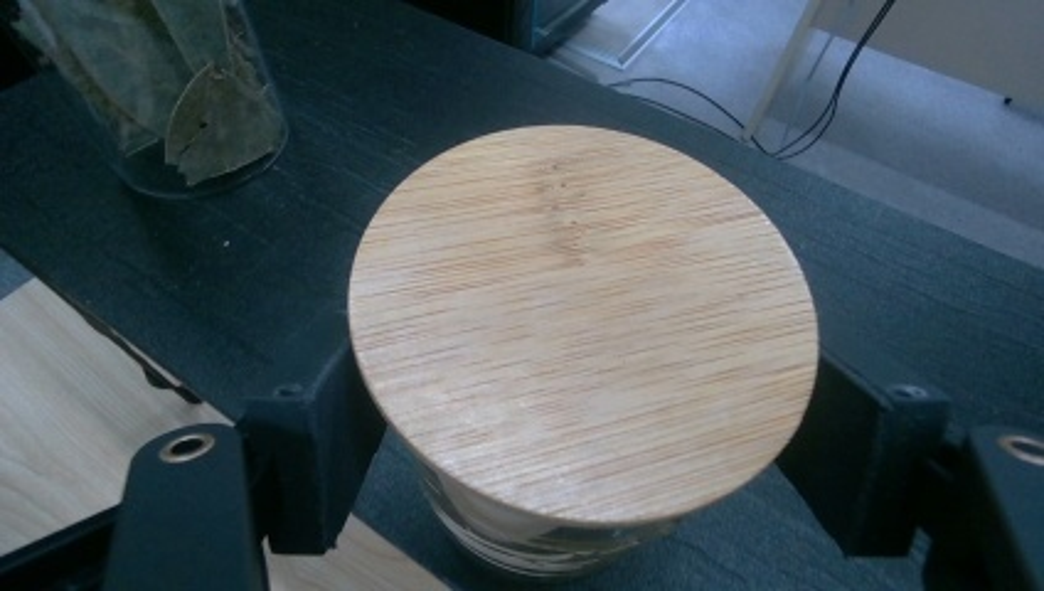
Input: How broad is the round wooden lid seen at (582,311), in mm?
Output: 65 millimetres
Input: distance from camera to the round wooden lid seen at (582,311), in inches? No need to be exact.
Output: 3 inches
